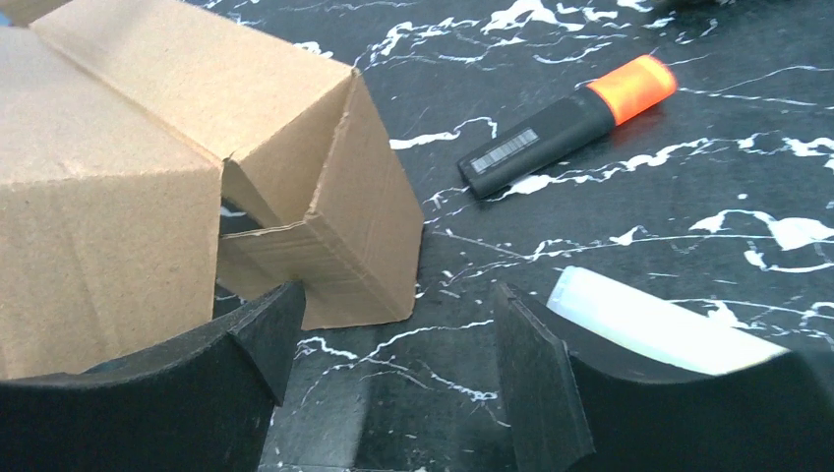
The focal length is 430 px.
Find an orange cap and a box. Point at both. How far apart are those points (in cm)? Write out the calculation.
Orange cap: at (638, 84), depth ≈ 19.6 cm
Box: at (111, 189), depth ≈ 9.4 cm
Offset across the image ≈ 18.2 cm
Depth offset = 19.6 − 9.4 = 10.2 cm
Distance = √(offset across the image² + depth offset²) = √(18.2² + 10.2²) = 20.9 cm
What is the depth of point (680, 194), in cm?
18.4
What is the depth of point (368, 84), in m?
0.27
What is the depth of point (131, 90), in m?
0.14
